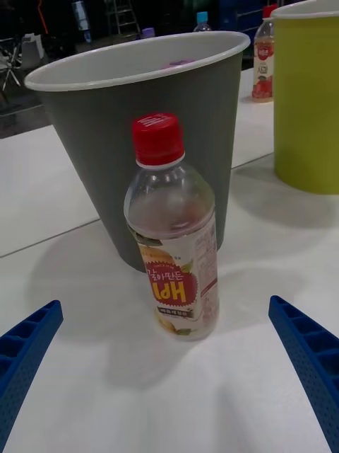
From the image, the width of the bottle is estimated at 64 mm.
